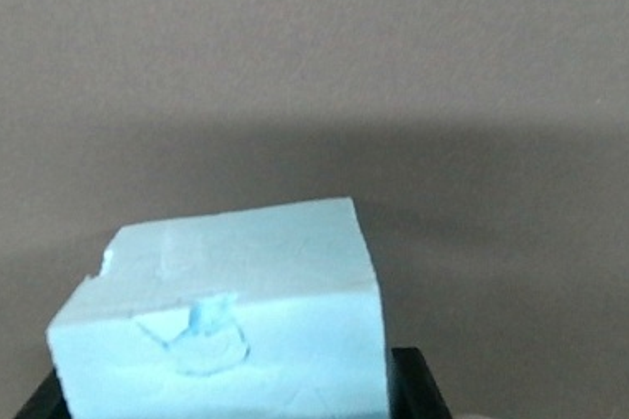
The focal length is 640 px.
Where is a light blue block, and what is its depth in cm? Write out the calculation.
Location: (220, 355)
Edges: (70, 407), (385, 367)
Size in the image = sqrt((385 - 70)^2 + (407 - 367)^2) = 318 px
Physical size ≈ 5.9 cm
Depth = focal length * physical size / size in the image = 640 * 5.9 / 318 = 11.9 cm
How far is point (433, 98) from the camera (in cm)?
15.9
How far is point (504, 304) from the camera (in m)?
0.17
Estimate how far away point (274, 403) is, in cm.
11.9
